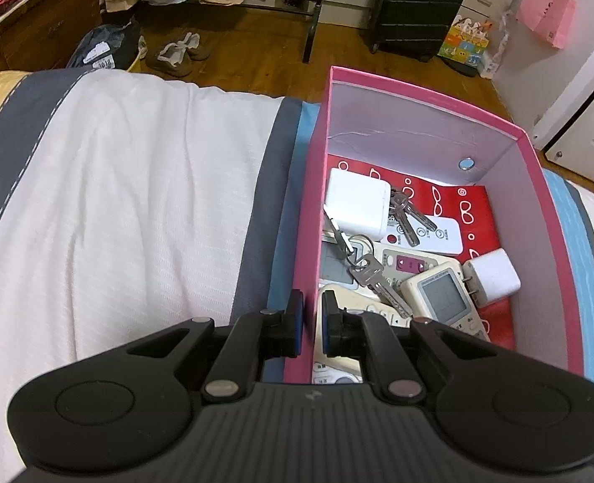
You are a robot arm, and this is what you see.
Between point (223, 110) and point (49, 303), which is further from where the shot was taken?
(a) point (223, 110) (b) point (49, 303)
a
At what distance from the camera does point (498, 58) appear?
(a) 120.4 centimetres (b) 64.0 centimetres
a
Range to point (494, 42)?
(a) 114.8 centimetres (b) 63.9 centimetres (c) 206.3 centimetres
a
